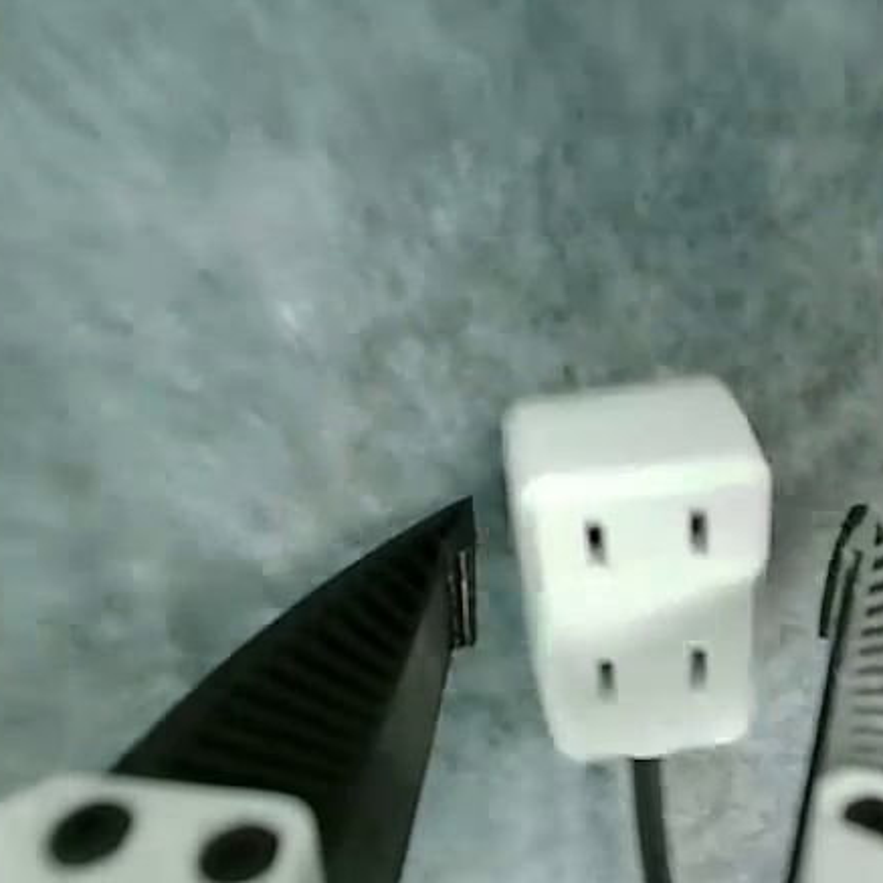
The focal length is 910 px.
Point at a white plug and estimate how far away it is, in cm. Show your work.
Pixel: (639, 483)
Opposite edges: (524, 586), (766, 554)
Span in the image = √((766 − 524)² + (586 − 554)²) = 244 px
Actual span ≈ 3.0 cm
Distance from the camera = focal length × actual span / span in the image = 910 × 3.0 / 244 = 11.2 cm
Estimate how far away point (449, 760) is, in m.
0.15
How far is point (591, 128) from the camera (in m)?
0.10
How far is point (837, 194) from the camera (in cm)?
10.6
